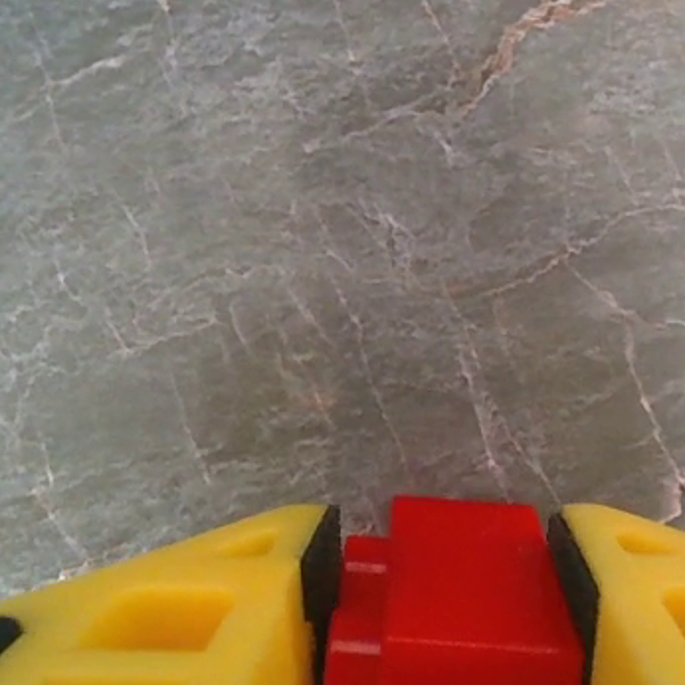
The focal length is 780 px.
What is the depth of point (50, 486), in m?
0.101
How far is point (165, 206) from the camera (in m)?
0.097
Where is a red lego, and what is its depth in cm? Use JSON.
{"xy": [450, 632], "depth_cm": 7.3}
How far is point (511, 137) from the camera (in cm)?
9.7
